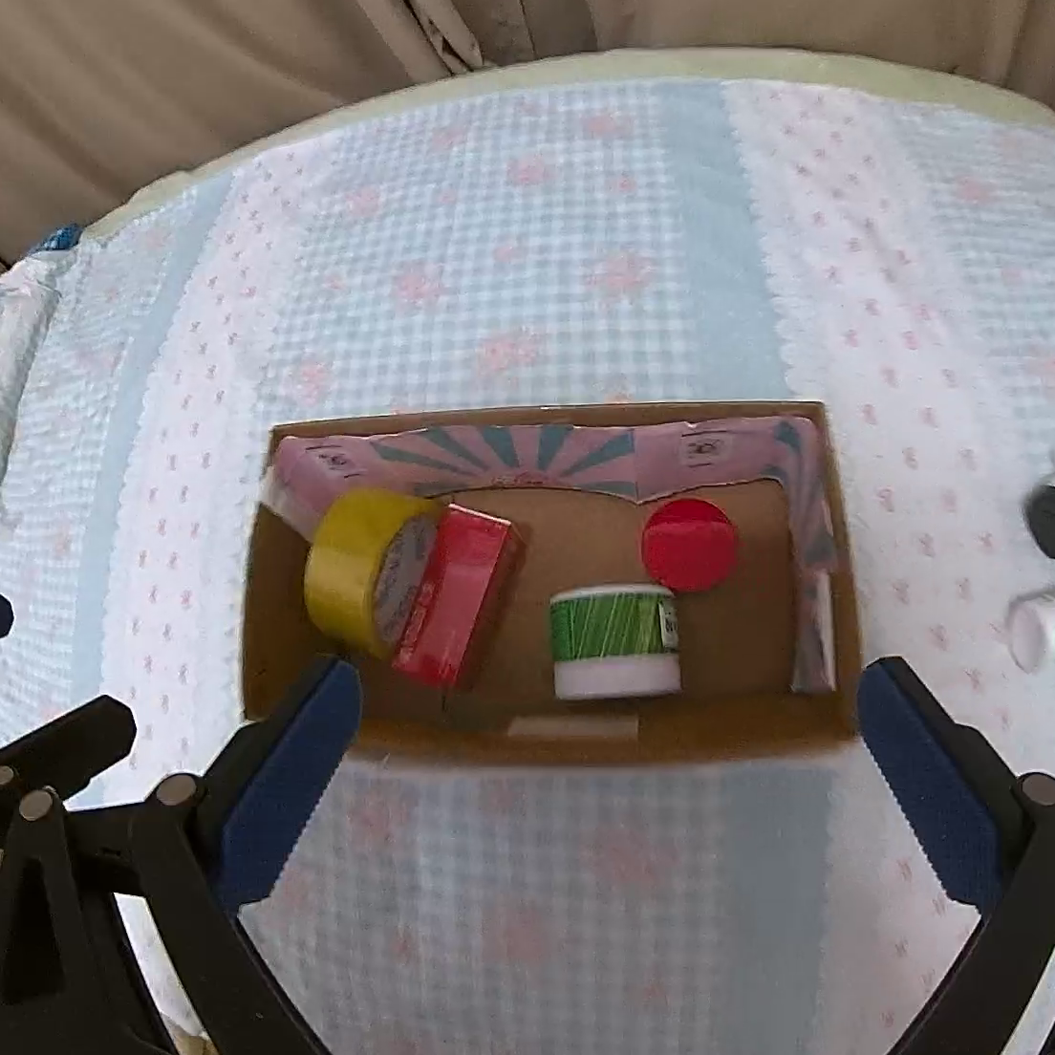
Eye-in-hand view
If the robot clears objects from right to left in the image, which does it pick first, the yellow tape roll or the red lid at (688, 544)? The red lid
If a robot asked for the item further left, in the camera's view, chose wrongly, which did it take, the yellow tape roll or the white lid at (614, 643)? The white lid
